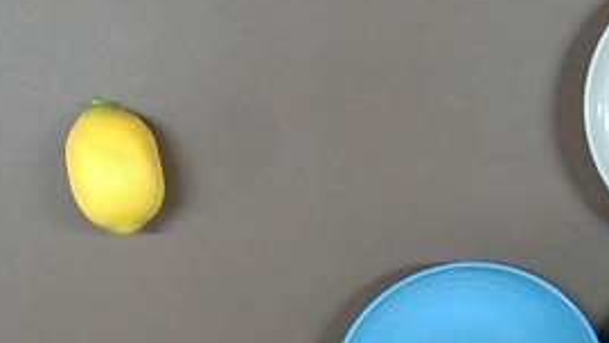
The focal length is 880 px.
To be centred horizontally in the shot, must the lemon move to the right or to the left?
Right.
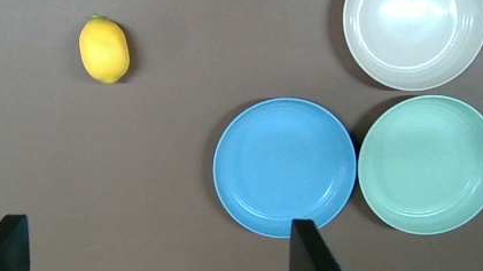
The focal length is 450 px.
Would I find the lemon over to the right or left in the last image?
Left.
